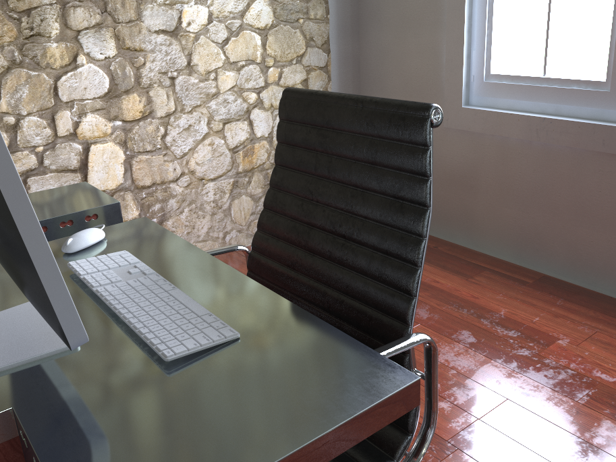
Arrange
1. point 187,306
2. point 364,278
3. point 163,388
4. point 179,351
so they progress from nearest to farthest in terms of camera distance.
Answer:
point 163,388, point 179,351, point 187,306, point 364,278

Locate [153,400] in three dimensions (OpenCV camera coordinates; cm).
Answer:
(-19, 21, 76)

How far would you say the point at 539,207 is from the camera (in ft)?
8.79

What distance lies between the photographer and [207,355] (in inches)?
33.3

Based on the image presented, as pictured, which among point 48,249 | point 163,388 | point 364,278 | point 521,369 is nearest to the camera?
point 48,249

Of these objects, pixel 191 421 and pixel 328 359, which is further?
pixel 328 359

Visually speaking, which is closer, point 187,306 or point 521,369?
point 187,306

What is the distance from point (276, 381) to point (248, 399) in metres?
0.05

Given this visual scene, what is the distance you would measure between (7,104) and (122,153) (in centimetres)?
49

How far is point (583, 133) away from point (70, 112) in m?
2.10

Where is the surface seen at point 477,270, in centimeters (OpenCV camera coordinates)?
(78, 18, 274)

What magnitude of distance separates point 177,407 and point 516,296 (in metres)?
2.03

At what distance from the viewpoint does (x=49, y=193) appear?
5.41ft

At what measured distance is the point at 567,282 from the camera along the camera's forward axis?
2585 millimetres

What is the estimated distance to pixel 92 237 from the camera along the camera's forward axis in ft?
4.11

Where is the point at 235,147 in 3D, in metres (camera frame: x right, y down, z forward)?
(-0.36, -0.42, 2.97)

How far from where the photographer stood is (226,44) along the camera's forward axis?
2786 millimetres

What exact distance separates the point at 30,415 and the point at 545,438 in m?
1.45

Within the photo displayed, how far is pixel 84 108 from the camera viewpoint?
247 cm

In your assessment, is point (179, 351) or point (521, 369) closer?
point (179, 351)

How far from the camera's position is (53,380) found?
81 cm

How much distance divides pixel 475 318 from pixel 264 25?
1.69 meters

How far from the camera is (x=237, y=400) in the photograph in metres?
0.75
